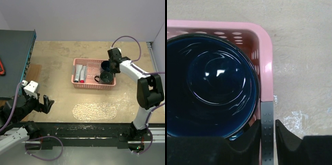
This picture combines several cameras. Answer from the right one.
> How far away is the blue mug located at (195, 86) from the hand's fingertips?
9.9 cm.
